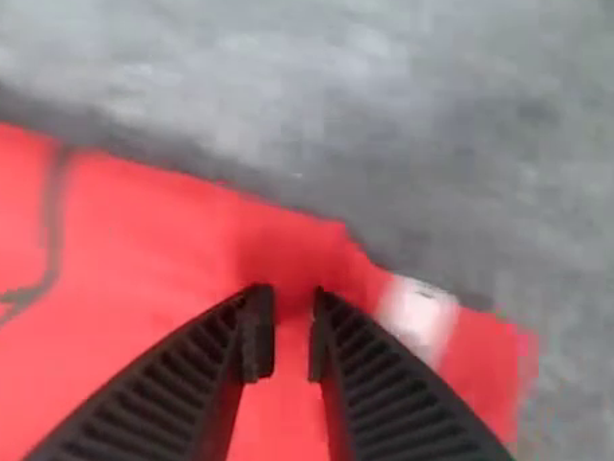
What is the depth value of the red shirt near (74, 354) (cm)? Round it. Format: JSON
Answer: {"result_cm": 13}
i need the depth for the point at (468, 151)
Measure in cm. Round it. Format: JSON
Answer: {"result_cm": 11}
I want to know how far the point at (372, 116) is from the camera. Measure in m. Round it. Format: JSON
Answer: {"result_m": 0.11}
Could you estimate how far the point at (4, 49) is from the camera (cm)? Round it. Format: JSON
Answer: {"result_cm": 11}
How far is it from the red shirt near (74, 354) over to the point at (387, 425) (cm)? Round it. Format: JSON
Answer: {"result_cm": 7}
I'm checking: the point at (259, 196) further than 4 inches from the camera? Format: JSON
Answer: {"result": true}
